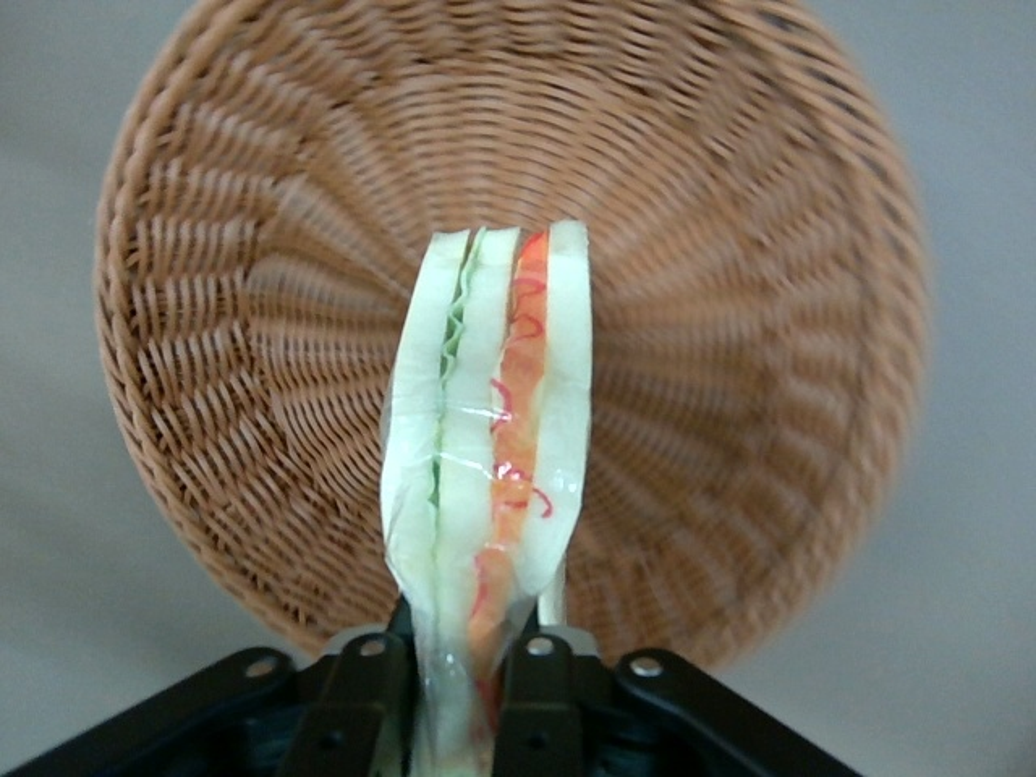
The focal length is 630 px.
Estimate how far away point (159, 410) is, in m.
0.25
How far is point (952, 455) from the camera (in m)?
0.26
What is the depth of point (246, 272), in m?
0.27
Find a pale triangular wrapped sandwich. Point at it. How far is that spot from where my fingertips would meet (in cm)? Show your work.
Where the fingertips would meet: at (475, 598), depth ~ 16.3 cm
Pale triangular wrapped sandwich: at (486, 470), depth ~ 13.5 cm
Ahead = object depth - fingertip depth = 13.5 - 16.3 = -2.8 cm
Right of the fingertips ~ 0.4 cm
Down from the fingertips ~ -3.7 cm
Total distance = sqrt(ahead**2 + right**2 + down**2) = sqrt((-2.8)**2 + 0.4**2 + (-3.7)**2) = 4.7 cm
